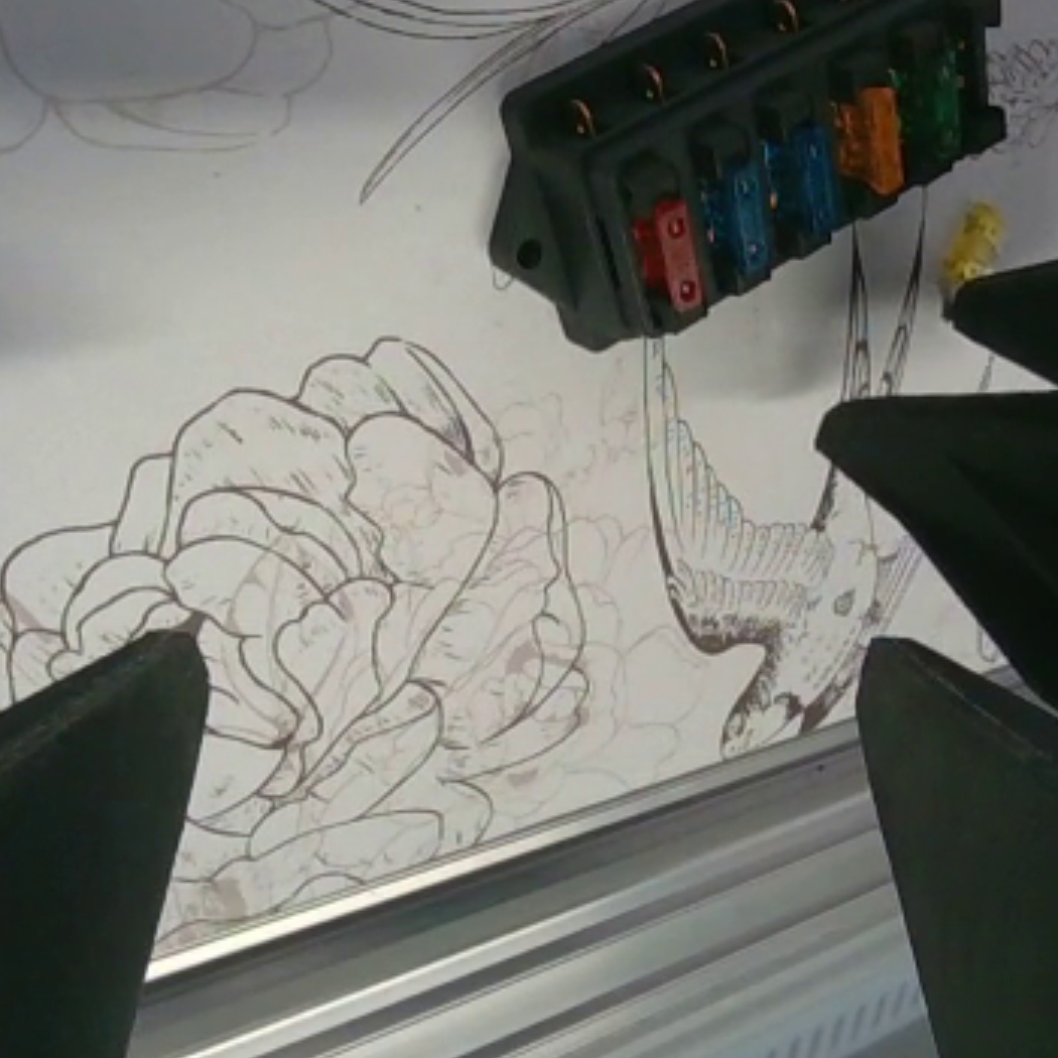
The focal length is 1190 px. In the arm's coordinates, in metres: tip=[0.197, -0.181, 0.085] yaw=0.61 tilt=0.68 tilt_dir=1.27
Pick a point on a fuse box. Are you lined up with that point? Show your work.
Fuse box: at (769, 149)
Going straight down, the gripper lands at: (261, 438)
Offset right in the image ≈ 0.090 m
Offset up in the image ≈ 0.046 m
Image right, in the arm's axes = (cos(yaw), sin(yaw)) = (cos(0.61), sin(0.61)) = (0.820, 0.573)
Image up, in the arm's axes = (-sin(yaw), cos(yaw)) = (-0.573, 0.820)
Move = offset right × image right + offset up × image up = 0.090 × (0.820, 0.573) + 0.046 × (-0.573, 0.820) = (0.047, 0.089) m
Goal = tip + move = (0.197, -0.181) + (0.047, 0.089) = (0.244, -0.092) m
Distance to move = √(0.047² + 0.089²) = 0.101 m
Lined up (within 0.02 m)? 0.101 ≥ 0.02, so no
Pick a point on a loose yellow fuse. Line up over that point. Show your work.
Loose yellow fuse: at (968, 249)
Going straight down, the gripper lands at: (261, 438)
Offset right in the image ≈ 0.182 m
Offset up in the image ≈ 0.008 m
Image right, in the arm's axes = (cos(yaw), sin(yaw)) = (cos(0.61), sin(0.61)) = (0.820, 0.573)
Image up, in the arm's axes = (-sin(yaw), cos(yaw)) = (-0.573, 0.820)
Move = offset right × image right + offset up × image up = 0.182 × (0.820, 0.573) + 0.008 × (-0.573, 0.820) = (0.145, 0.111) m
Goal = tip + move = (0.197, -0.181) + (0.145, 0.111) = (0.342, -0.070) m
Distance to move = √(0.145² + 0.111²) = 0.183 m
Lined up before the move (within 0.02 m)? 0.183 ≥ 0.02, so no
